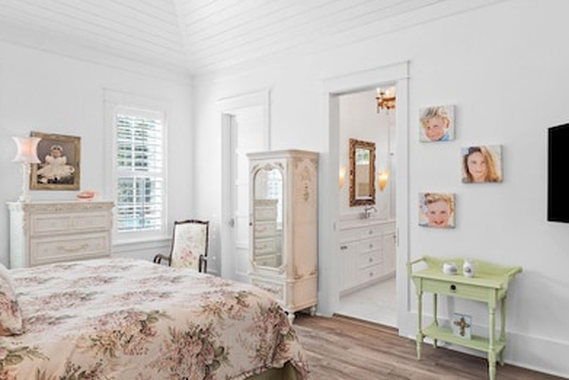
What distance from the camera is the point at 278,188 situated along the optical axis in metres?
4.40

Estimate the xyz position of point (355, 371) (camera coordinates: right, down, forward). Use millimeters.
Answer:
(536, 1379, 3128)

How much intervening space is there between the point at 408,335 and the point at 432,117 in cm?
200

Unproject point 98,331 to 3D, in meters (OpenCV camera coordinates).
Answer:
(-0.79, 0.59, 1.70)

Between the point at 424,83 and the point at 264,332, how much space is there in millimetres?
2676

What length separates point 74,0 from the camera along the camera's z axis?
12.9 feet

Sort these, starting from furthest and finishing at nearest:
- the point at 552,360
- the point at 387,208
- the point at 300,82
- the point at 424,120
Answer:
the point at 387,208, the point at 300,82, the point at 424,120, the point at 552,360

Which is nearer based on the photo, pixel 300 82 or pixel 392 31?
pixel 392 31

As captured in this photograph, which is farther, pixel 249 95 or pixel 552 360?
pixel 249 95

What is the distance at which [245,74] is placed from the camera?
205 inches

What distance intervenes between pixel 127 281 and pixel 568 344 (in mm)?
3164

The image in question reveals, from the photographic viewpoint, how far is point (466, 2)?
353 centimetres

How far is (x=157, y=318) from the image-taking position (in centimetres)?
189

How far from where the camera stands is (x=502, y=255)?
133 inches

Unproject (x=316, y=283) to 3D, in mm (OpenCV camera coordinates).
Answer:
(348, 1033, 4566)

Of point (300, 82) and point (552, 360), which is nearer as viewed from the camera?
point (552, 360)

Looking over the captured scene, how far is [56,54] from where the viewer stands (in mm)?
4319

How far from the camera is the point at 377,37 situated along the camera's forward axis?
13.3 feet

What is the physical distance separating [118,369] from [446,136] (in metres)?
3.10

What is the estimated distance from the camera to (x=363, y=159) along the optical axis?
19.7 ft

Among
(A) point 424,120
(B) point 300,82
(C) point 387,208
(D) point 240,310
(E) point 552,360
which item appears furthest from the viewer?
(C) point 387,208

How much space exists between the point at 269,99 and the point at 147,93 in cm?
159

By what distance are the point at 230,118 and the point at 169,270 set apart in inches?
117
